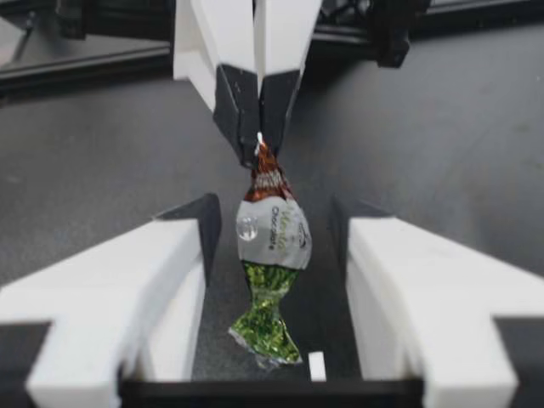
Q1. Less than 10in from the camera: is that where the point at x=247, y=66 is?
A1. yes

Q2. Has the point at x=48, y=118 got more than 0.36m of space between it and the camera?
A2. yes

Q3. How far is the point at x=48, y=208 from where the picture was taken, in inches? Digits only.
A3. 19.0

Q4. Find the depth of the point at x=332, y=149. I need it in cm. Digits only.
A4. 48.2

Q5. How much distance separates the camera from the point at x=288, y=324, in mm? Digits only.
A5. 376

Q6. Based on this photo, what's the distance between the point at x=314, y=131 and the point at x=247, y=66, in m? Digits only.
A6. 0.337

